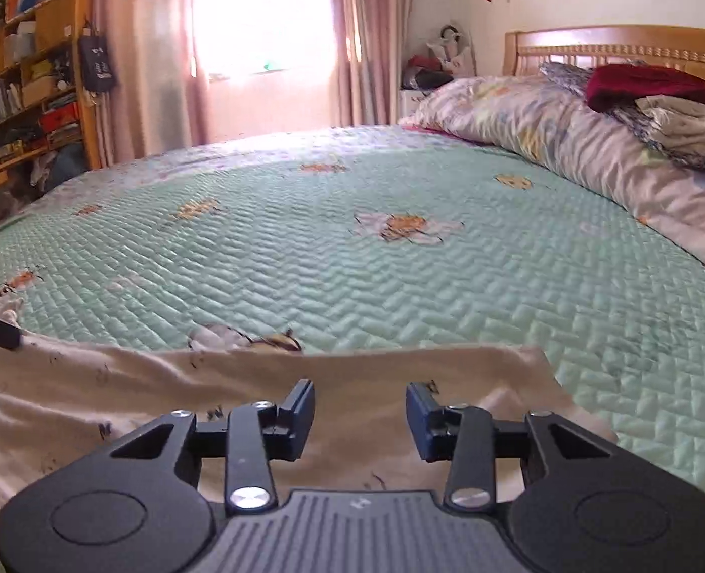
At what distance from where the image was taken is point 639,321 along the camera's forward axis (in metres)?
0.24

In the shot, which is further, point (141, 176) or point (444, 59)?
point (444, 59)

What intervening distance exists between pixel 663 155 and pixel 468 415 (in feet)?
2.00

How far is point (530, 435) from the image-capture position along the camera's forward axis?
0.249 feet

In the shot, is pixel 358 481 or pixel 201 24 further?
pixel 201 24

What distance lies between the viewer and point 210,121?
7.315ft

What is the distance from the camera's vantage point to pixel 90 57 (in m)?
1.59

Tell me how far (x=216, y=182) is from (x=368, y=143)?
22.52 inches

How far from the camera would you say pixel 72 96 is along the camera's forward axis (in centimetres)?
163.5

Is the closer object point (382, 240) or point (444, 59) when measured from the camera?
point (382, 240)

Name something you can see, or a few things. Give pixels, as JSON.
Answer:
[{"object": "wooden headboard", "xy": [638, 52]}, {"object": "dark red cloth", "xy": [653, 87]}]

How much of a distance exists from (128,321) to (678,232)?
66.9 cm

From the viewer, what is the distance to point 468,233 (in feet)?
1.37

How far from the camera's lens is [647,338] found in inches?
8.83

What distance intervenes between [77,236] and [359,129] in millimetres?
1307

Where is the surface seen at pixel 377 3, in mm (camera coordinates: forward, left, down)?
(1994, -158, -1898)

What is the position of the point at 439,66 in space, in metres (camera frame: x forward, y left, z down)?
(2.139, -0.564, -1.459)

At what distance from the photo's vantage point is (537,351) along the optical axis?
205 mm
